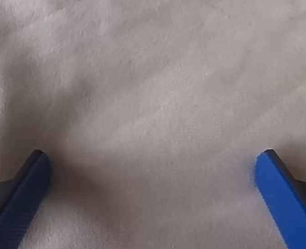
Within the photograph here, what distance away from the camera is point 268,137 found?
0.383 feet

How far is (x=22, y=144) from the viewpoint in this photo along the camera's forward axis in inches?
4.35

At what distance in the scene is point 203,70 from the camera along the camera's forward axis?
125mm

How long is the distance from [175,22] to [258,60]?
1.80 inches

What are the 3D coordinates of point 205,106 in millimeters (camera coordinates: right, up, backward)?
(23, 7, -119)

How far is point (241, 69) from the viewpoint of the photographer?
0.413ft

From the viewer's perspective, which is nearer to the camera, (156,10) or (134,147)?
(134,147)

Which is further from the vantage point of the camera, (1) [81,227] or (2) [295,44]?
(2) [295,44]

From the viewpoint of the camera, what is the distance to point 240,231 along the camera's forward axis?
10.3 centimetres

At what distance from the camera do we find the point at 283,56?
130 mm

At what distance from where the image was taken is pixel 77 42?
0.126 metres

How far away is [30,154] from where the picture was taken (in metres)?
0.110

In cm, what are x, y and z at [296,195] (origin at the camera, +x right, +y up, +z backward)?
(4.6, -2.5, -8.1)

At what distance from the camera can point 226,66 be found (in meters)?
0.126

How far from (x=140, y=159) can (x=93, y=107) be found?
0.029 m

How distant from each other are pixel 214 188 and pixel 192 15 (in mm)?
86

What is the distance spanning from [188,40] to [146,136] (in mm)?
53

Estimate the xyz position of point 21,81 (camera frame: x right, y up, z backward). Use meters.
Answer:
(-0.060, 0.018, -0.117)

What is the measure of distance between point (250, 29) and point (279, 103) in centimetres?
4.1

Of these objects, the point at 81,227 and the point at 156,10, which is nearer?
the point at 81,227
